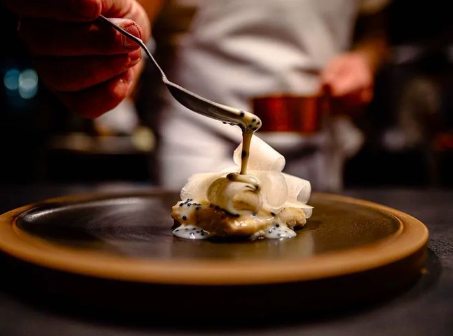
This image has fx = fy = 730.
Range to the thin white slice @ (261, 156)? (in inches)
Looks like 17.2 inches.

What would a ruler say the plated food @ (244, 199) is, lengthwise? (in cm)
My estimate is 8.1 centimeters.

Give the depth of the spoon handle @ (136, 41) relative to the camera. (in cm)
Looks like 42.5 centimeters.

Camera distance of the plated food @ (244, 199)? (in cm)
It's about 40.5 centimeters away.

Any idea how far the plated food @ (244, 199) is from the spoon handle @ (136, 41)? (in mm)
I'd say 112 millimeters.

